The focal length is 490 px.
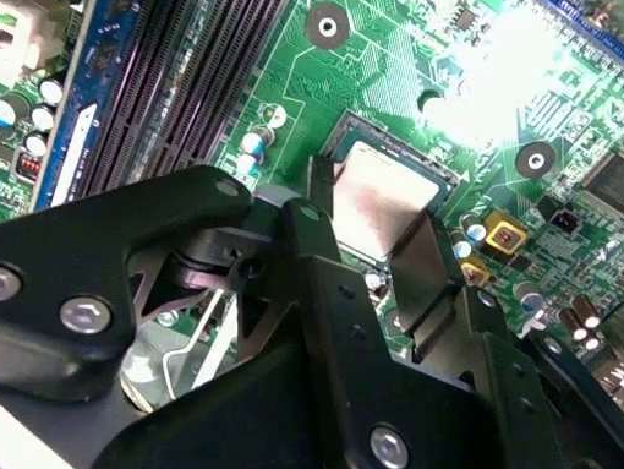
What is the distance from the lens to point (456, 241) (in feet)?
0.51

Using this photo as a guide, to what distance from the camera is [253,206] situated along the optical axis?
114mm

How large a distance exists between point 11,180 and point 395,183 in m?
0.12

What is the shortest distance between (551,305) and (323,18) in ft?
0.42

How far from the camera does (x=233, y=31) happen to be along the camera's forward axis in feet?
0.43

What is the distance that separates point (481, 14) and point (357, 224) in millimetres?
70

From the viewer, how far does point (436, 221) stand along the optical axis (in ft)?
0.48

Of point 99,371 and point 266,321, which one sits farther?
point 266,321

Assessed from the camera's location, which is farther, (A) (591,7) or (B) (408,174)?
(B) (408,174)

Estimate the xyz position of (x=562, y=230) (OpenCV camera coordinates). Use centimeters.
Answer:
(8.5, -0.1, 16.0)

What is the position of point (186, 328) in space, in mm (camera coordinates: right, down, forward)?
(-48, 36, 188)

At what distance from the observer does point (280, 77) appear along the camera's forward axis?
0.14 m

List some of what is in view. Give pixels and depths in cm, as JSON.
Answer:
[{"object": "cpu", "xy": [379, 196], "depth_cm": 15.1}]

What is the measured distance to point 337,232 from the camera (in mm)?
157

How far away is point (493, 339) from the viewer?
0.10m

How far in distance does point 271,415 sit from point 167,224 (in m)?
0.04

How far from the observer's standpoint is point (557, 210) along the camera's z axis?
0.15m

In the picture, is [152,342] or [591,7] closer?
[591,7]
